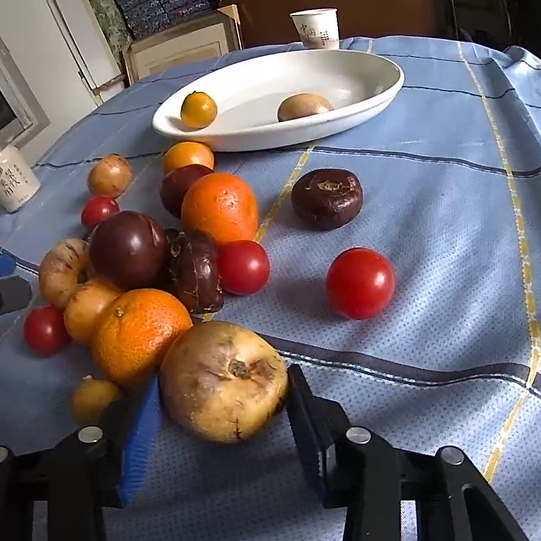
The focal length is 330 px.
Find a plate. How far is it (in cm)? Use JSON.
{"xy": [379, 100], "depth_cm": 19.4}
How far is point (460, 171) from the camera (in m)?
0.173
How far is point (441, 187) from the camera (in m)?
0.170
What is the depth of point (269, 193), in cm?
21.7
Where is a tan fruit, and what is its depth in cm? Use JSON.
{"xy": [224, 382], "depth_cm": 10.3}
